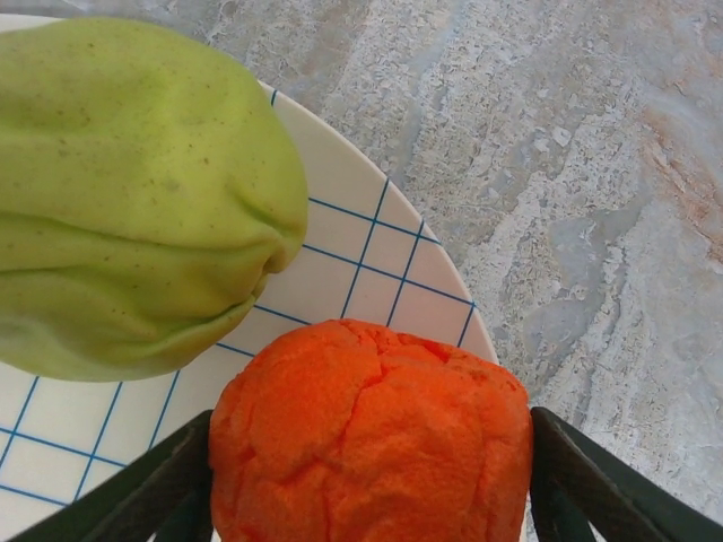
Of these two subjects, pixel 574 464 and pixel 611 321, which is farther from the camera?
pixel 611 321

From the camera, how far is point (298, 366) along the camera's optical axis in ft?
0.255

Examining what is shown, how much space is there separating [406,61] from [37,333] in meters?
0.120

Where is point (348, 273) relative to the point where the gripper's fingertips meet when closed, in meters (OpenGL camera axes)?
(-0.007, 0.034, -0.024)

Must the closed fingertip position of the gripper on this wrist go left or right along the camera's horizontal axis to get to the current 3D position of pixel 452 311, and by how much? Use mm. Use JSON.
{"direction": "right", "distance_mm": 21}

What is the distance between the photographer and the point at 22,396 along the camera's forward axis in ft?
0.356

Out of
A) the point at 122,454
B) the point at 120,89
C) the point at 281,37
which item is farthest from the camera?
the point at 281,37

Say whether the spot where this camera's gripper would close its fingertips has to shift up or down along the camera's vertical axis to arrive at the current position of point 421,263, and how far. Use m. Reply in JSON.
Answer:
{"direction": "up", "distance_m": 0.037}

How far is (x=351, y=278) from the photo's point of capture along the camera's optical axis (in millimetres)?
119

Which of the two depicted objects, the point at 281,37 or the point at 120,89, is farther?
the point at 281,37

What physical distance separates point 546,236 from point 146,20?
0.443ft

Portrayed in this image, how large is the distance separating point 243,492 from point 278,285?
0.056m

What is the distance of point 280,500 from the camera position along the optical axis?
6.8cm

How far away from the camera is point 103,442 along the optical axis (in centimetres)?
11.0

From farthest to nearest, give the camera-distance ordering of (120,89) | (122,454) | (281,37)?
(281,37) > (122,454) > (120,89)

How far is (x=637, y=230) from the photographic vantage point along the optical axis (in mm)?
139

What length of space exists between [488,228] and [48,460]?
0.132 meters

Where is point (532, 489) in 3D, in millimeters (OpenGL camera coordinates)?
(34, -44, -89)

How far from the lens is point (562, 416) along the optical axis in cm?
13.0

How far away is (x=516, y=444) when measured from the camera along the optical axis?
0.076 metres

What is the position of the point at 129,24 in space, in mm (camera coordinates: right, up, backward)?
(-38, 40, -70)

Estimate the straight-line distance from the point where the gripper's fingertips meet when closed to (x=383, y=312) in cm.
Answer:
3.4

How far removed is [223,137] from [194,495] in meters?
0.064

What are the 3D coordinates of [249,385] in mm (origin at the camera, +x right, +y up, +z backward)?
(-21, -21, -80)

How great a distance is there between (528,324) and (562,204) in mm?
39

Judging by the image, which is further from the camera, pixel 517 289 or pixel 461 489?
pixel 517 289

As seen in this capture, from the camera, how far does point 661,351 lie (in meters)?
0.136
